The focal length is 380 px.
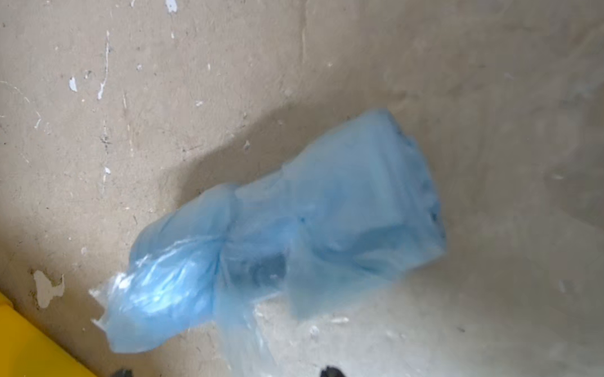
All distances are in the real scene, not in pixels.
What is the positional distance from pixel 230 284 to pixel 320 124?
5.8 cm

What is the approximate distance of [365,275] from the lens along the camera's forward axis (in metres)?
0.099

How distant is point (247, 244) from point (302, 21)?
73 millimetres

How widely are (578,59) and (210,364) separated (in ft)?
0.494

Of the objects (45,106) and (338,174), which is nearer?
(338,174)

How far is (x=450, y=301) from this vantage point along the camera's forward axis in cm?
12.3

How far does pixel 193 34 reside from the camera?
0.146 meters

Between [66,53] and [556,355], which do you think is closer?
[556,355]

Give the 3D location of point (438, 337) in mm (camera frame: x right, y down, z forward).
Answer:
(38, 41, 125)

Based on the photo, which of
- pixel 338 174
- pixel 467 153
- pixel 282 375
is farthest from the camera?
pixel 282 375

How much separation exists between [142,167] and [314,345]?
0.099 meters

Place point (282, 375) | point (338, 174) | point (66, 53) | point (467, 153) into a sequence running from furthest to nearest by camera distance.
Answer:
point (66, 53), point (282, 375), point (467, 153), point (338, 174)

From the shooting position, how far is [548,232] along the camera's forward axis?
113 mm

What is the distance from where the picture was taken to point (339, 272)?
0.325 ft

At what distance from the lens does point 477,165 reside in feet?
0.384

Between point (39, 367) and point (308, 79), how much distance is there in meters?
0.180

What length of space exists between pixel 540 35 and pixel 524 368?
8.2cm

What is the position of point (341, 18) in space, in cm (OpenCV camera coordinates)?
(1.2, -5.2, 12.6)

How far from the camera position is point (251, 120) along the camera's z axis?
0.140 metres

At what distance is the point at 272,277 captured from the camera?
0.346 ft

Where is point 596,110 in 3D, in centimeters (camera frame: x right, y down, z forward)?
(6.9, -1.8, 10.8)

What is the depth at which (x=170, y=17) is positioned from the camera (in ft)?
0.490
